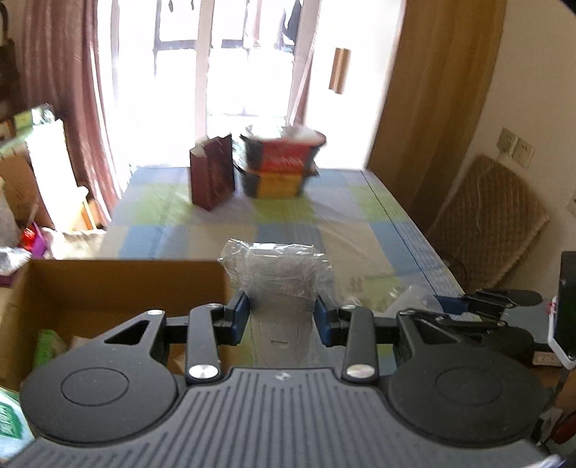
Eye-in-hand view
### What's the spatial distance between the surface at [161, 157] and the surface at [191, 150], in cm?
154.3 centimetres.

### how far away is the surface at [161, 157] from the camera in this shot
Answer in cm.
185.0 centimetres.

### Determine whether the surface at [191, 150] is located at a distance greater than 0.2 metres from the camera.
Yes.

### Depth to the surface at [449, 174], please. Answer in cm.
100.7 centimetres.

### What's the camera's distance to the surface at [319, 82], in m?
1.242 metres.

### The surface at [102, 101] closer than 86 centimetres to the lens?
No.

